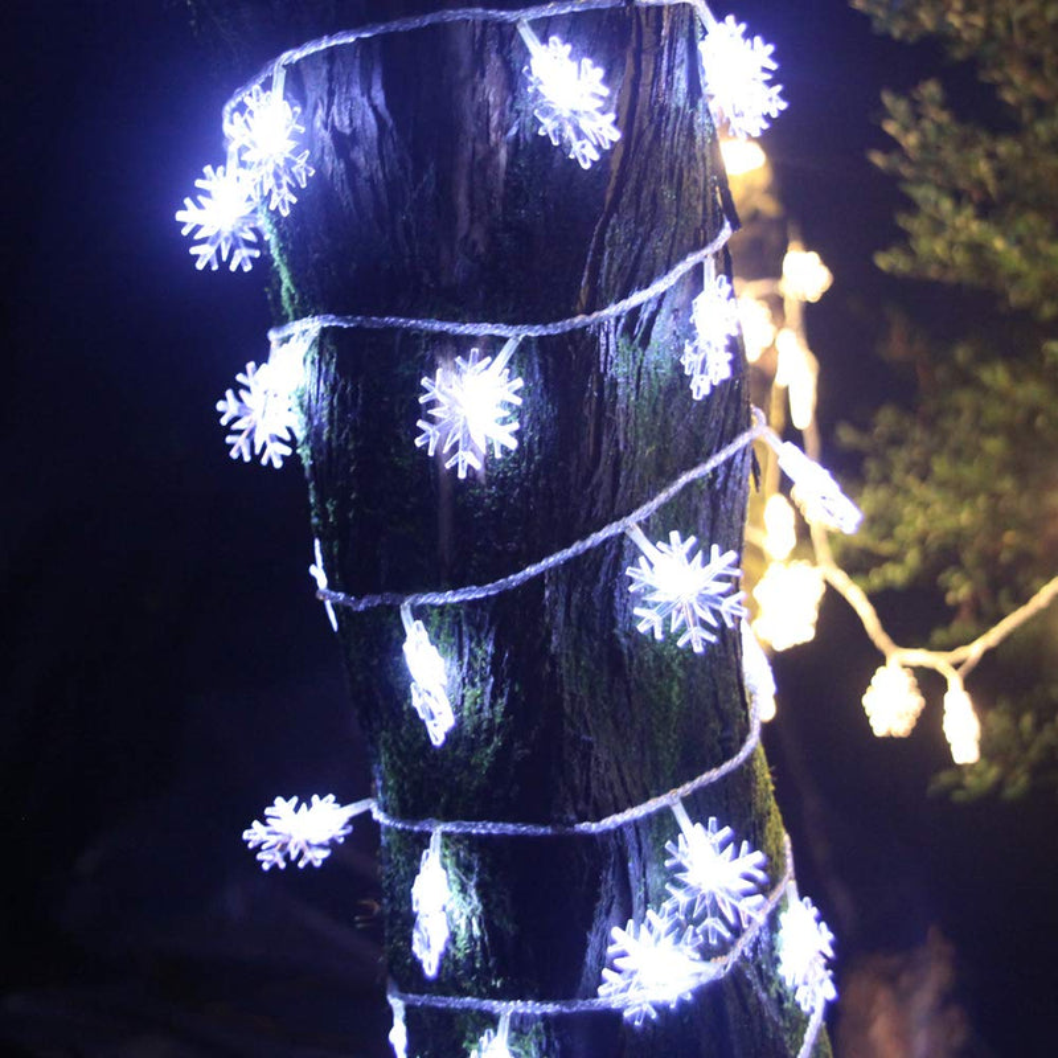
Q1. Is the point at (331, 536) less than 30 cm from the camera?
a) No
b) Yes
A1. a

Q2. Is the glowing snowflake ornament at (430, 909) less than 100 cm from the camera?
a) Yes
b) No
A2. a

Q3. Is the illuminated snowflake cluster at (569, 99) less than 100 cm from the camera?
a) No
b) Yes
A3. b

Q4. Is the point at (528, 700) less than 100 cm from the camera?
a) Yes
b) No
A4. a

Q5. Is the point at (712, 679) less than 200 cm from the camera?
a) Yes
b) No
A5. a

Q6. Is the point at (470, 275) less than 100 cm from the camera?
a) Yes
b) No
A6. a

